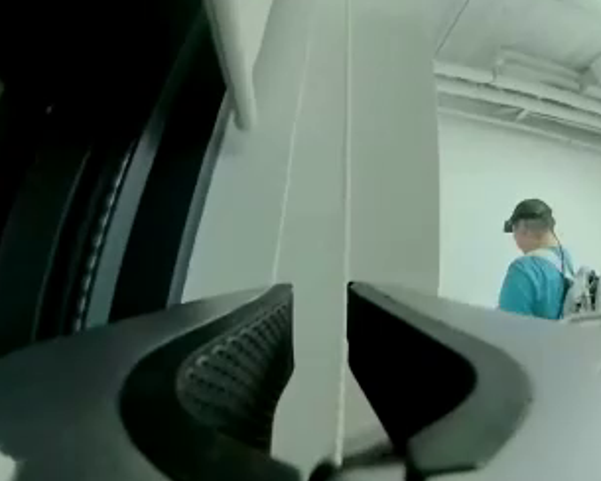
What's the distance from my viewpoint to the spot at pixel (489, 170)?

~197.3 centimetres

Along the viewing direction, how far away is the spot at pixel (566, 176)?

~194.5 centimetres

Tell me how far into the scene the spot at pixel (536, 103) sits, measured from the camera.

~165.5 centimetres

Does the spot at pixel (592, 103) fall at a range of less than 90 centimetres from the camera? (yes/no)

no

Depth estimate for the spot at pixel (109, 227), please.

~19.7 centimetres

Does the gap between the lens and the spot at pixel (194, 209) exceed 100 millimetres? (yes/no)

yes

